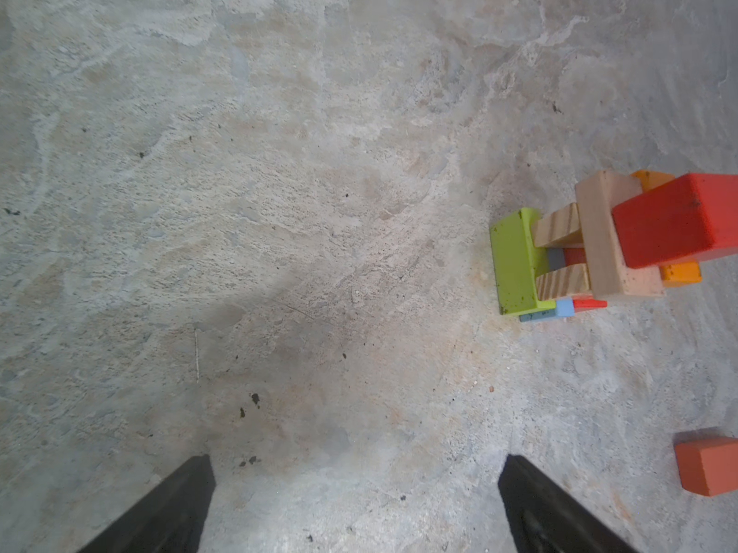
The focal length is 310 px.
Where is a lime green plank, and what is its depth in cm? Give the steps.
Position in the image: (521, 260)
Edges: (512, 214), (529, 313)
Apparent span = √((529 − 512)² + (313 − 214)²) = 100 px
Actual span ≈ 6.1 cm
Distance = focal length × actual span / apparent span = 310 × 6.1 / 100 = 18.9 cm
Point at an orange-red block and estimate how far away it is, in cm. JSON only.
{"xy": [702, 217], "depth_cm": 12.0}
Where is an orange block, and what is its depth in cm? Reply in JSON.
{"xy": [715, 461], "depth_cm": 22.6}
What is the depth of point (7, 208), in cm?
14.0
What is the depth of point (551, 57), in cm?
28.4
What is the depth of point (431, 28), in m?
0.243
